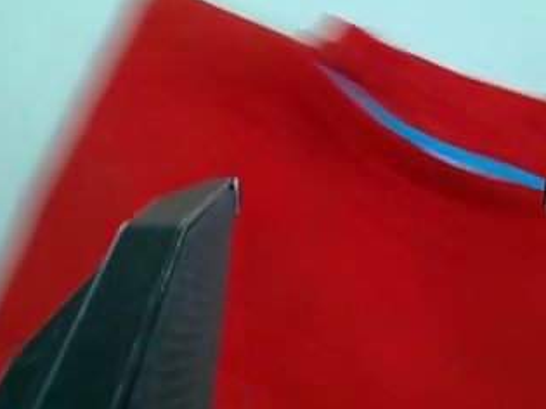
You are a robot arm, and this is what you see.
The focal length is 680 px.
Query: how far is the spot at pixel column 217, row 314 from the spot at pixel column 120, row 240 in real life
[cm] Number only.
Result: 1.6
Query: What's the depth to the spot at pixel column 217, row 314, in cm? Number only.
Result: 8.7
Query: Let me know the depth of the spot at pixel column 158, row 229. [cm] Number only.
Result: 7.8
